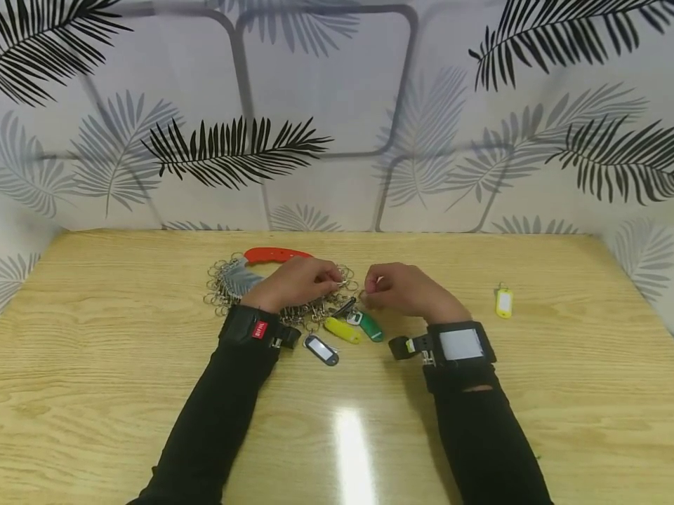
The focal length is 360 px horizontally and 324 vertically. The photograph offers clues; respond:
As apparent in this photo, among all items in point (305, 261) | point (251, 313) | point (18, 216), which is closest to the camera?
point (251, 313)

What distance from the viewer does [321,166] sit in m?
0.534

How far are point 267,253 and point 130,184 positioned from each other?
254 mm

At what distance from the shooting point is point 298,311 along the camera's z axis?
1.777 ft

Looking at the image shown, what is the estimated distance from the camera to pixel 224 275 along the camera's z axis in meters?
0.566

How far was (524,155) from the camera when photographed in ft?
1.895

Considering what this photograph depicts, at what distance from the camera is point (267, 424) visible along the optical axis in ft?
1.444

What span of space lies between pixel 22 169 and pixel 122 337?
1.021 ft

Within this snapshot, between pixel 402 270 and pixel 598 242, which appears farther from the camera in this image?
pixel 598 242

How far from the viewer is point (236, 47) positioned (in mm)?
393

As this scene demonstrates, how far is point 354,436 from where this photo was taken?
43.7 cm

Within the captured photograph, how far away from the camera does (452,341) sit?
398mm

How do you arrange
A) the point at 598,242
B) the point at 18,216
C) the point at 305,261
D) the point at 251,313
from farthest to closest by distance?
the point at 598,242, the point at 18,216, the point at 305,261, the point at 251,313

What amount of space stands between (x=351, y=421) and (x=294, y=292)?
188mm

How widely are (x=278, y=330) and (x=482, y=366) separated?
0.232 m

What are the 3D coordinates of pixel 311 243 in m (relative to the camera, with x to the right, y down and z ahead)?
(-0.048, -0.019, 0.666)

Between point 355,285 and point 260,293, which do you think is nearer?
point 260,293

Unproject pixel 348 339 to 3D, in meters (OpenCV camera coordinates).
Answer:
(0.015, 0.138, 0.523)

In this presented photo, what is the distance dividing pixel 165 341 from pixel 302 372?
0.207 meters

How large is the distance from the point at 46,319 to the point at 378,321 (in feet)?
1.668

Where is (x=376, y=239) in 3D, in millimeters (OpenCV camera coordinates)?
(71, -26, 669)

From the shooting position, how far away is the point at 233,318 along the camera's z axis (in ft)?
1.415

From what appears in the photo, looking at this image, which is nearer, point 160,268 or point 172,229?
point 160,268
